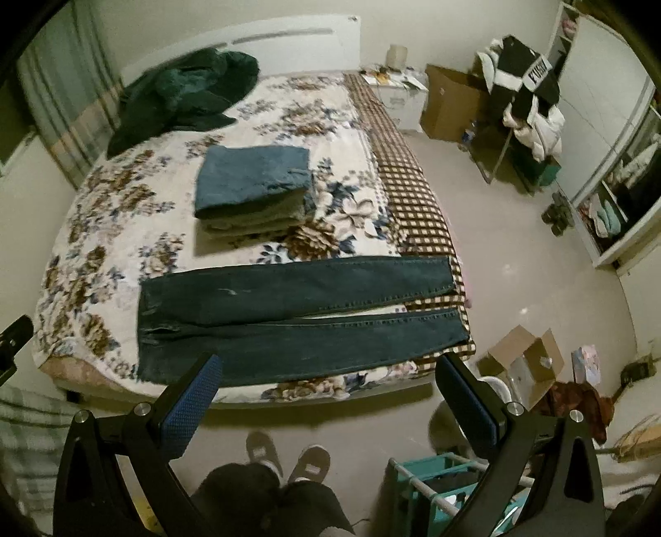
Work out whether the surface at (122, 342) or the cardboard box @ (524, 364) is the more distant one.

cardboard box @ (524, 364)

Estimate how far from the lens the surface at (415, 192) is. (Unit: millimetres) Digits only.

772

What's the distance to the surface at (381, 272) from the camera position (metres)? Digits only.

0.642

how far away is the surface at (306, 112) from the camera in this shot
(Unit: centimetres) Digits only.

102.3

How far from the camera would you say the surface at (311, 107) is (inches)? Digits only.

41.4

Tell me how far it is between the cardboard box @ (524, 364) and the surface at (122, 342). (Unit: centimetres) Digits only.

167.5

